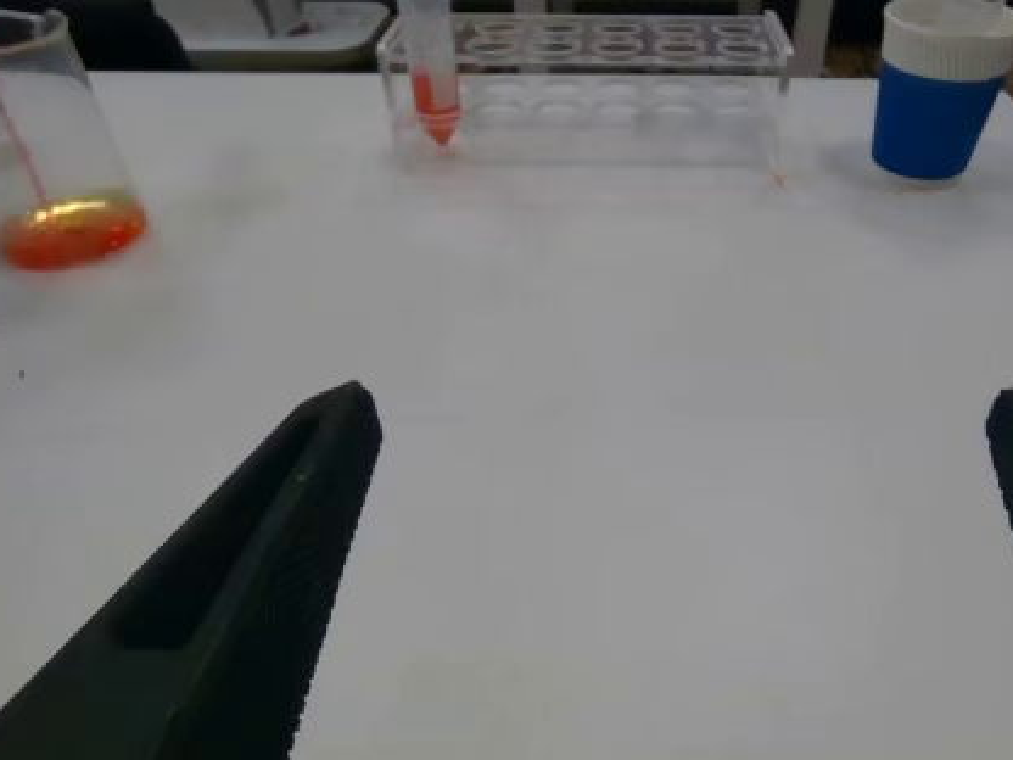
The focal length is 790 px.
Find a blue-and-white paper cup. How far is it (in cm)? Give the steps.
Location: (948, 69)
Edges: (880, 88), (994, 99)
Apparent size = sqrt((994 - 880)^2 + (99 - 88)^2) = 115 px
Actual size: about 6.3 cm
Depth = focal length * actual size / apparent size = 790 * 6.3 / 115 = 43.3 cm
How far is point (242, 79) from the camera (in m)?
0.612
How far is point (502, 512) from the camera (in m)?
0.297
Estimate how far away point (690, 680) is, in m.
0.249
